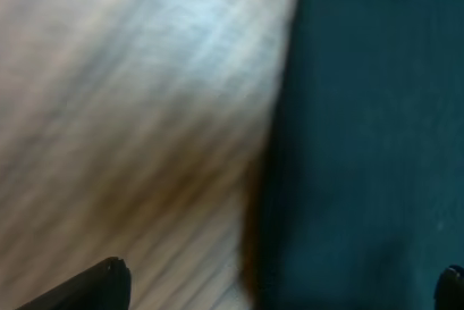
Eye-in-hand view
<question>how far left-right is the dark fabric located at [457, 153] relative to the hand
(in centimetres)</question>
<answer>6.7 to the right</answer>
<question>Give me the depth of the dark fabric located at [457, 153]. (in centimetres)</question>
<answer>14.1</answer>
